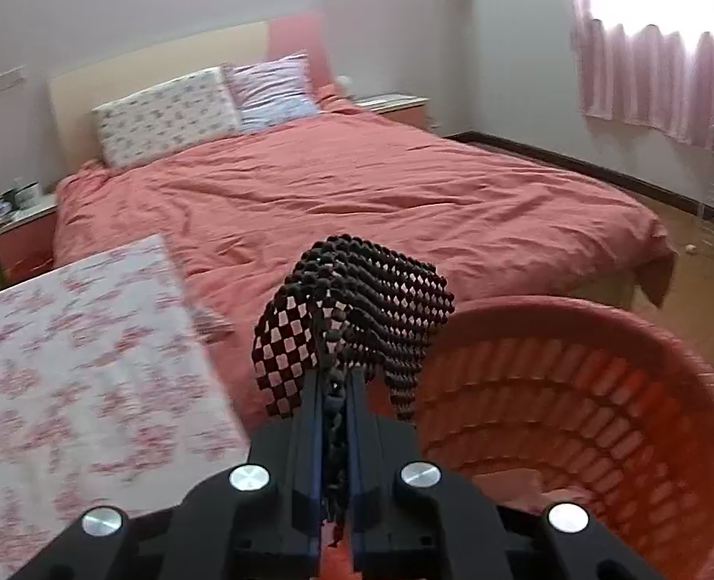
Input: hey which is further back, the double bed seen at (337, 198) or the pale headboard seen at (158, 72)
Reply in plain English.
Output: Of the two, the double bed seen at (337, 198) and the pale headboard seen at (158, 72), the farther is the pale headboard.
Input: hey which is further back, pixel (309, 21) or pixel (62, 557)
Reply in plain English.
Output: Of the two, pixel (309, 21) and pixel (62, 557), the farther is pixel (309, 21).
Input: hey which is further back, pixel (321, 286) or pixel (476, 123)
Reply in plain English.
Output: Of the two, pixel (321, 286) and pixel (476, 123), the farther is pixel (476, 123).
Input: hey which is further back, pixel (262, 49) or pixel (671, 100)
Reply in plain English.
Output: Of the two, pixel (262, 49) and pixel (671, 100), the farther is pixel (262, 49).
Input: Determine the distance from the pale headboard seen at (158, 72) to pixel (309, 21). Reply in plain English.
Output: The estimated distance from pixel (309, 21) to the pale headboard seen at (158, 72) is 0.91 m.
Input: how far between the double bed seen at (337, 198) and pixel (671, 100)
Reply in plain English.
Output: The double bed seen at (337, 198) and pixel (671, 100) sit about 1.83 m from each other.
Input: From the camera, how far is pixel (392, 166)? Reply in plain English.
Output: The camera sees pixel (392, 166) at a depth of 1.51 m.
Input: I'm wondering how far pixel (262, 49) is from pixel (476, 123). Reply in plain English.
Output: The real-world distance between pixel (476, 123) and pixel (262, 49) is approximately 1.67 m.
